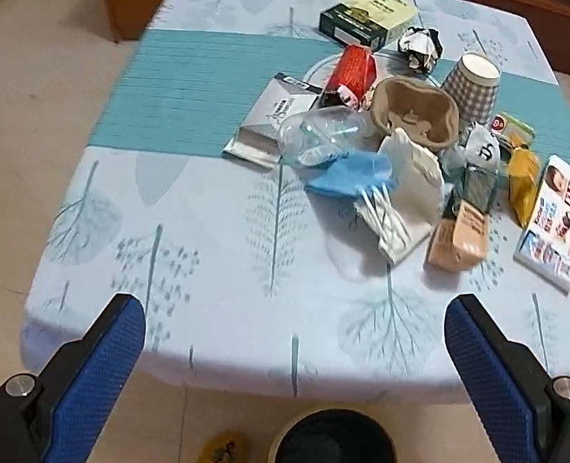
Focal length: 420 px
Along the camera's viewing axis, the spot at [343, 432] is 90.2 cm out.
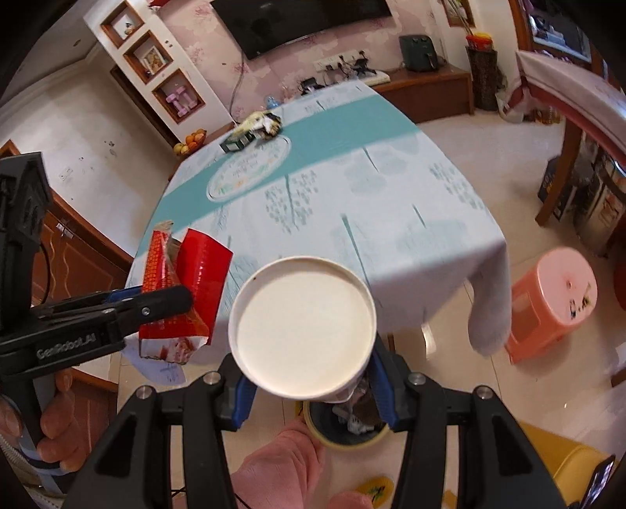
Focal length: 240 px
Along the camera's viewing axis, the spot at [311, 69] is 126.9 cm out.
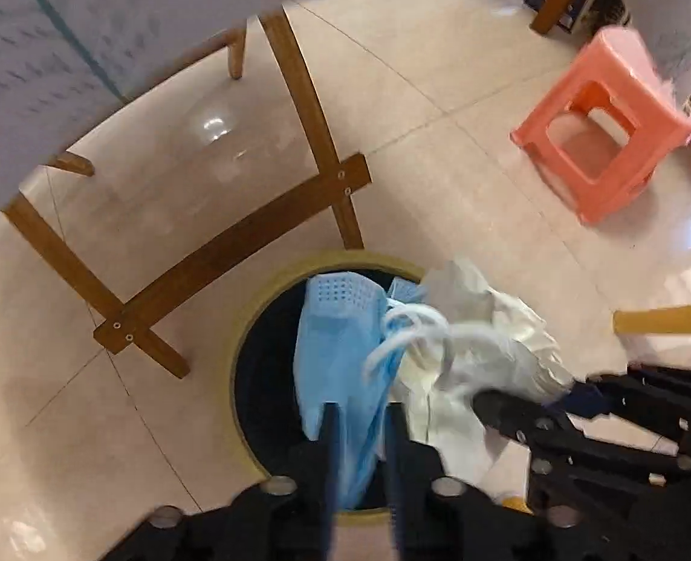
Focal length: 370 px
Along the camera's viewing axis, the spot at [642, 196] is 65.3 cm out.
